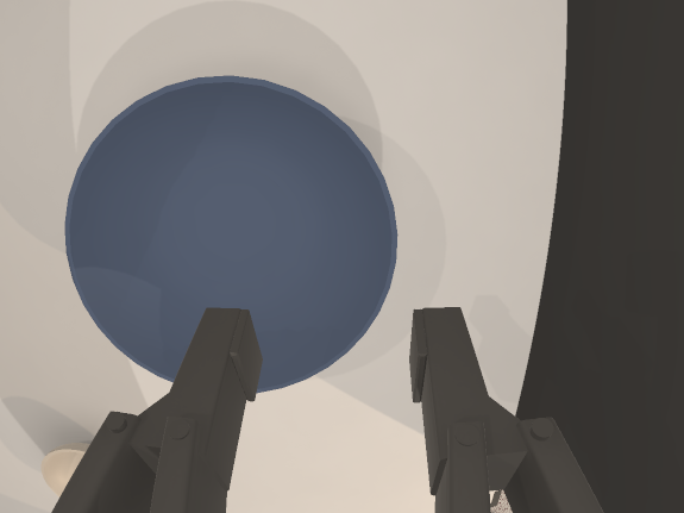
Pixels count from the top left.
Estimate how far the spot at (552, 10) lies from the bowl at (231, 226) in the physical scene. A rough figure will do.

249mm

Estimate how far the spot at (81, 233) lies from the spot at (597, 174) in the physical scene. A rough figure will do.

448mm

Estimate how far the spot at (156, 310) lies from the spot at (489, 186) in the physical scene. A rough figure will do.

226mm

Estimate how far the spot at (534, 68) lies from the spot at (362, 36) in the physical scene. A rough figure will do.

115mm

What depth would a depth sensor at the camera report for the bowl at (231, 226)? A rough figure will do.

259mm

